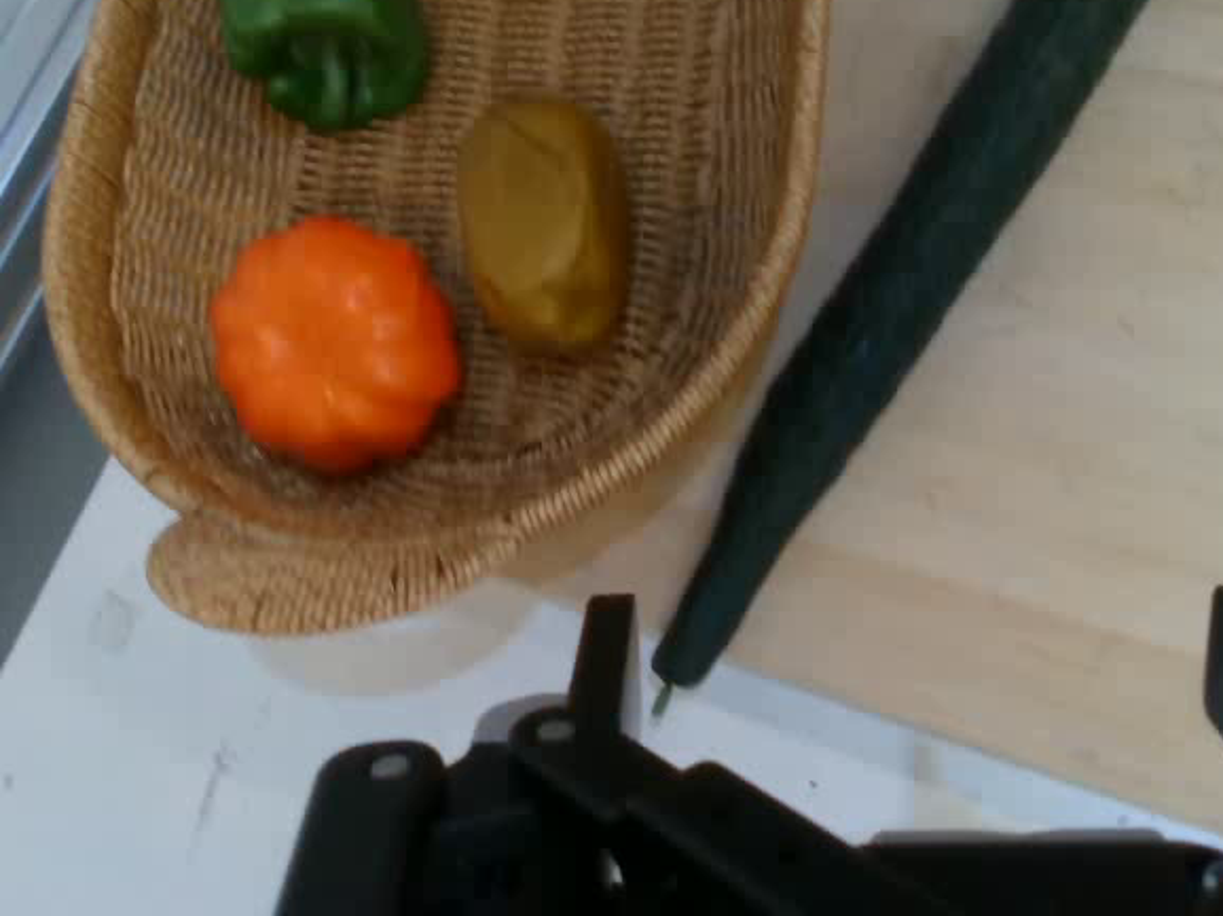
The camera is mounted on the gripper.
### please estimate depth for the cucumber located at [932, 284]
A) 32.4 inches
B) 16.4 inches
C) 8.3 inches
B)

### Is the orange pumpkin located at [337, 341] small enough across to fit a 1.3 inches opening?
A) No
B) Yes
A)

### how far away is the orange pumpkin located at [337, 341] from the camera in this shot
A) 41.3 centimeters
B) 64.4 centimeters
A)

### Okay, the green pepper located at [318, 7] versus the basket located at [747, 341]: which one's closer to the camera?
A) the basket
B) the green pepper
A)

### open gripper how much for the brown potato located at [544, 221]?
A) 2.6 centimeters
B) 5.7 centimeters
B)

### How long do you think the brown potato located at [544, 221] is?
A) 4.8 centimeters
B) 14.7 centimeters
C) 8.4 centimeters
C)

